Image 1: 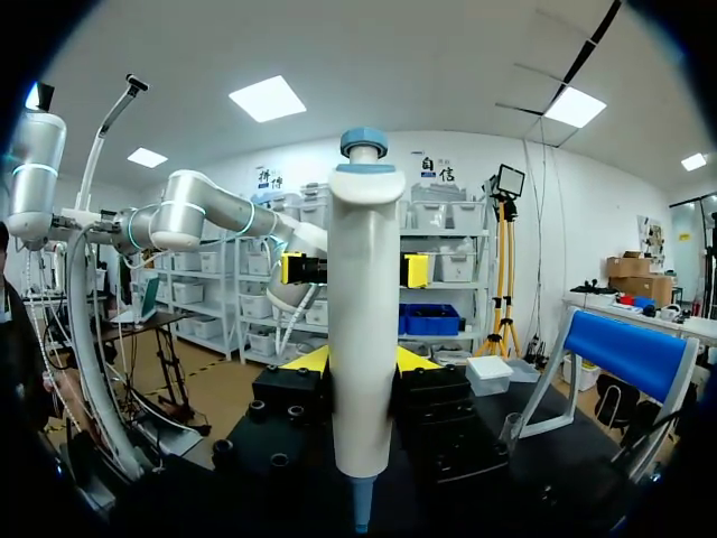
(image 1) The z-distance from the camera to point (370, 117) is 218 cm.
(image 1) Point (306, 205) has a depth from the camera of 201 cm.
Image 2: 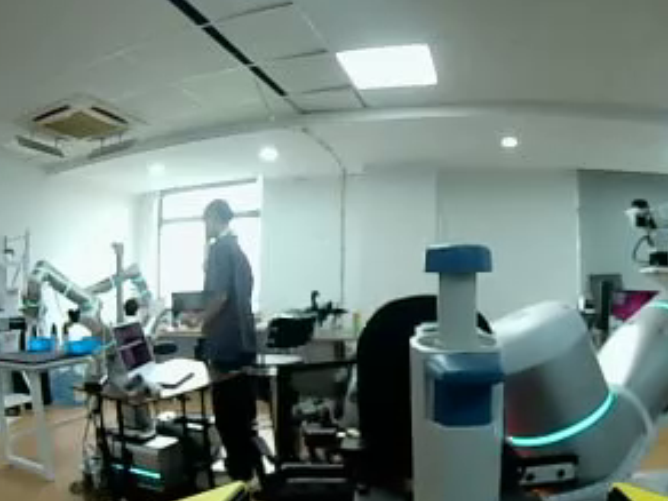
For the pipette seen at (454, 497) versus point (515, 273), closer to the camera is the pipette seen at (454, 497).
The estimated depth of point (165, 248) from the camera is 589 cm.
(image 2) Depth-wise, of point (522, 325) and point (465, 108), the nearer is point (522, 325).
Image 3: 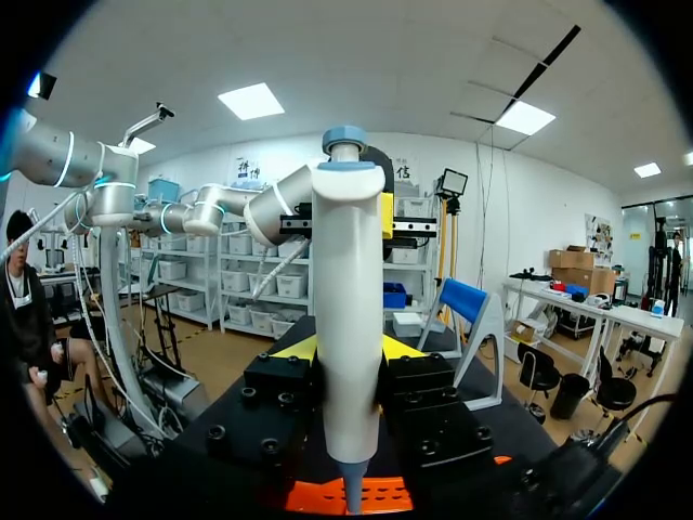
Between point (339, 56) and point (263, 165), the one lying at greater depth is point (263, 165).
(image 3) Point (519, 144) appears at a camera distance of 228 cm.
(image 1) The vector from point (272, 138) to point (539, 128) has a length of 321 cm.
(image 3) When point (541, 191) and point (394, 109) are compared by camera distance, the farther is point (541, 191).
